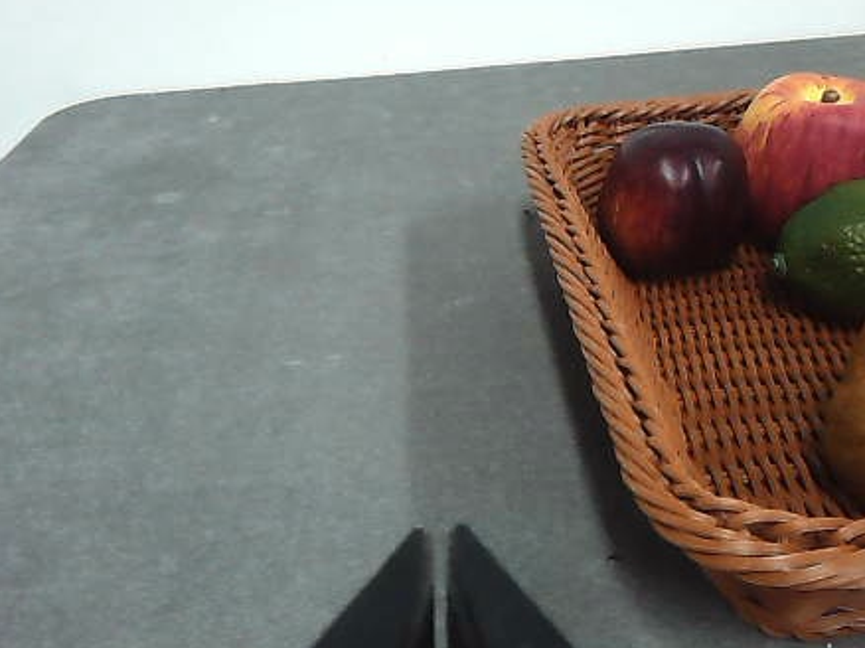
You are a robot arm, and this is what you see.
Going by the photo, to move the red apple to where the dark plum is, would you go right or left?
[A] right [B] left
[B] left
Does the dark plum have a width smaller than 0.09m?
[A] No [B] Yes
[B] Yes
